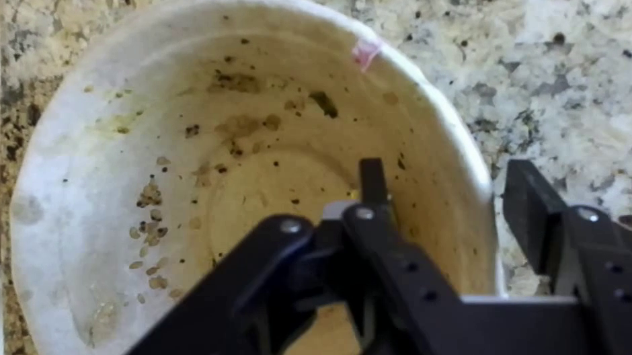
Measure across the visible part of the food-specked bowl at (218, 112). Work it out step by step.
Real size ≈ 15.5 cm
Opposite edges: (10, 225), (456, 115)
Size in the image = √((456 − 10)² + (225 − 115)²) = 459 px
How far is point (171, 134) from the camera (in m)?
0.204
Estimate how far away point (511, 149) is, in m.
0.217
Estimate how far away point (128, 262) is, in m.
0.207
